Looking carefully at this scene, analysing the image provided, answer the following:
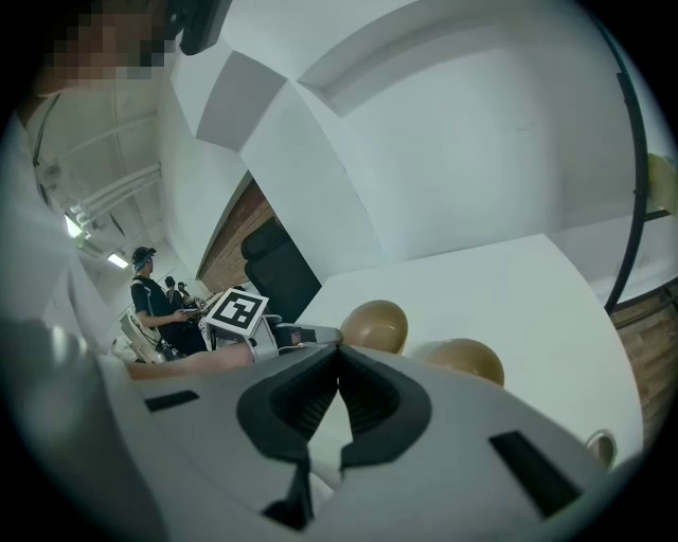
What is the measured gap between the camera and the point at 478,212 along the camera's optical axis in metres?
0.45

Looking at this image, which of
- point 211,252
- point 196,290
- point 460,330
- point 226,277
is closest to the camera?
point 460,330

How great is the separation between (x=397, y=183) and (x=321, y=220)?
322 millimetres

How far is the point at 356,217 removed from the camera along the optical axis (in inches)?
20.06

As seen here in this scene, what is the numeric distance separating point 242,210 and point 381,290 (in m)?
1.16

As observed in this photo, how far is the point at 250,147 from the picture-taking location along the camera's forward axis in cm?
52.0

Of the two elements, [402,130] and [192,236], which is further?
[192,236]

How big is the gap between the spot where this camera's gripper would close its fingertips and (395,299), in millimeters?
337

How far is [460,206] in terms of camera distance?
475mm

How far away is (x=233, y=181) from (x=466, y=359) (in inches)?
45.77

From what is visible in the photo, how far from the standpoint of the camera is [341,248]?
614 millimetres

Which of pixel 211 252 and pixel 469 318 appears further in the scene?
pixel 211 252

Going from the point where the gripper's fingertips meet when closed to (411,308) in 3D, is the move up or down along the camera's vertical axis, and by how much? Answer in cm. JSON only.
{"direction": "down", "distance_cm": 4.5}

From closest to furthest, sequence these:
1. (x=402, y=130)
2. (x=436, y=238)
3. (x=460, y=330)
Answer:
(x=460, y=330) < (x=402, y=130) < (x=436, y=238)

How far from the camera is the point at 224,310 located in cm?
17.5

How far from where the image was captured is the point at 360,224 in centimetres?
51.9

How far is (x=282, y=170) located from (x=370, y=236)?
0.41 metres

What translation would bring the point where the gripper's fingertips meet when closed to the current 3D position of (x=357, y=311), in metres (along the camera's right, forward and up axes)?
(0.041, 0.166, -0.026)

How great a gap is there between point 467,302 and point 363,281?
1.085ft

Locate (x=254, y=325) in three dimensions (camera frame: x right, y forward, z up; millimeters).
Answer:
(-100, 173, -70)

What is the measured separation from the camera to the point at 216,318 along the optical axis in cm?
16.4

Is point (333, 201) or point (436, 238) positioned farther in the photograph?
point (436, 238)

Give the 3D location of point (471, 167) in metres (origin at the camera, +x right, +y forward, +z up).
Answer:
(0.443, 0.383, 0.329)

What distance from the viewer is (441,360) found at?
195 mm

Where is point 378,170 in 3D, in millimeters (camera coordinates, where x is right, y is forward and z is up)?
(155, 542, 365)

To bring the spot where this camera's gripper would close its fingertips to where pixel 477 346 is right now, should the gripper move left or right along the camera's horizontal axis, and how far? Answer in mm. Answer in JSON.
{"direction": "right", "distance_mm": 204}

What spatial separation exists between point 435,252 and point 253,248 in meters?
0.97
